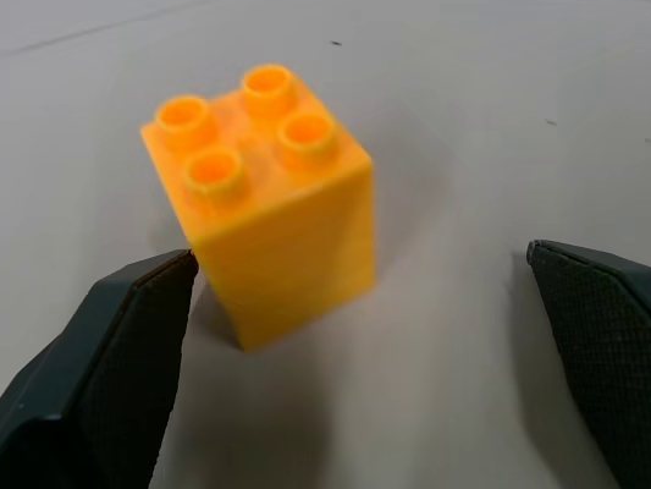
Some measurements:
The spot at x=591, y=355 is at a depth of 7.7 centimeters.
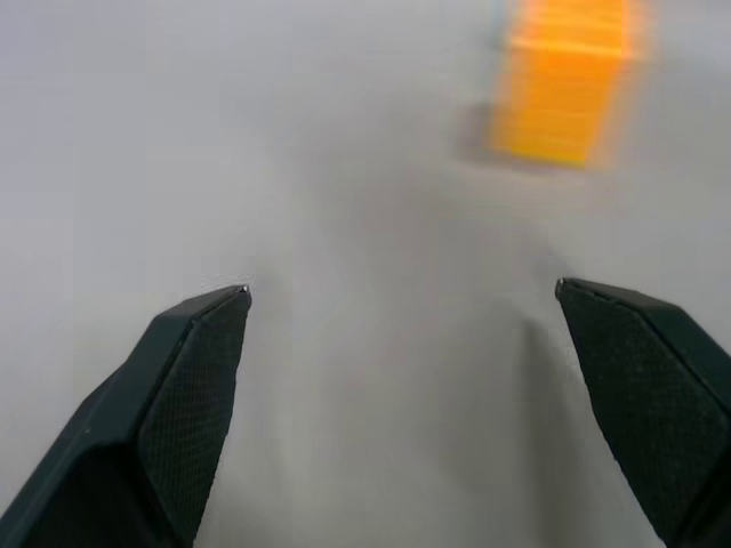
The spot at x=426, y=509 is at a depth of 8.9 centimeters.
